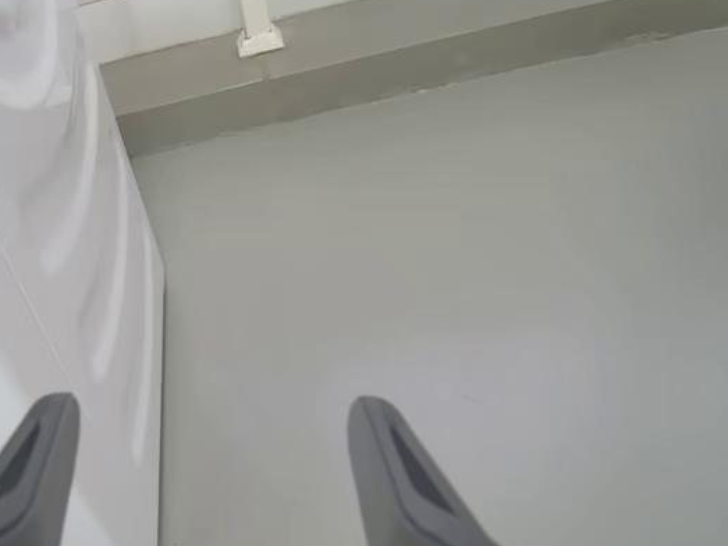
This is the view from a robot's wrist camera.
Does this frame include the low ledge?
yes
What's the range from the camera to the surface at x=281, y=382?
around 25.7 inches
From the camera's point of view, is the surface at x=281, y=16 or the surface at x=194, y=162 farther away?
the surface at x=281, y=16
